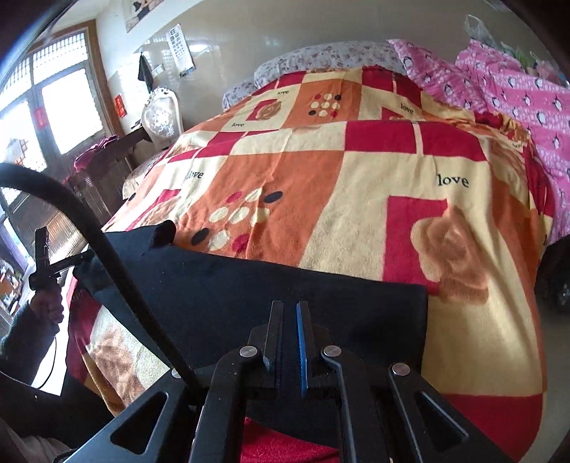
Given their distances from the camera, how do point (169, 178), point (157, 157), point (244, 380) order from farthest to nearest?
point (157, 157) → point (169, 178) → point (244, 380)

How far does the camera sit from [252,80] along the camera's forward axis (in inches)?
36.90

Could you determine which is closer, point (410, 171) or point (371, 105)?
point (410, 171)

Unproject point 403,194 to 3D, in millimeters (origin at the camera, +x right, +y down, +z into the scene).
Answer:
(158, -78, 261)

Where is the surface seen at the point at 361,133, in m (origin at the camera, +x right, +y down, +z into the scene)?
(0.133, -0.213, 0.334)

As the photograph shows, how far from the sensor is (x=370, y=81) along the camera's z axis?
0.629 metres

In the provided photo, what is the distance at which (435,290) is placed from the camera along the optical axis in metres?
0.153

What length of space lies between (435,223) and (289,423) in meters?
0.241

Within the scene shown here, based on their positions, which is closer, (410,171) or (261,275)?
(261,275)

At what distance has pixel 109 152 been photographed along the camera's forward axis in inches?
46.39

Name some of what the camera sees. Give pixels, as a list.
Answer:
- pants (271, 296)
- black cable (107, 256)

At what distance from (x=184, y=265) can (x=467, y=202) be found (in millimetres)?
355

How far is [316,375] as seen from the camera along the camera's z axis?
6.7cm

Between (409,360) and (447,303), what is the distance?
0.066m

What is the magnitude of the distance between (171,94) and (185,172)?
1.378 metres

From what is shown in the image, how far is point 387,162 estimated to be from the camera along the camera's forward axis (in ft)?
0.982

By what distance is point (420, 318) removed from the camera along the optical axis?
129 mm

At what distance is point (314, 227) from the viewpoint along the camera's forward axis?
0.252 metres
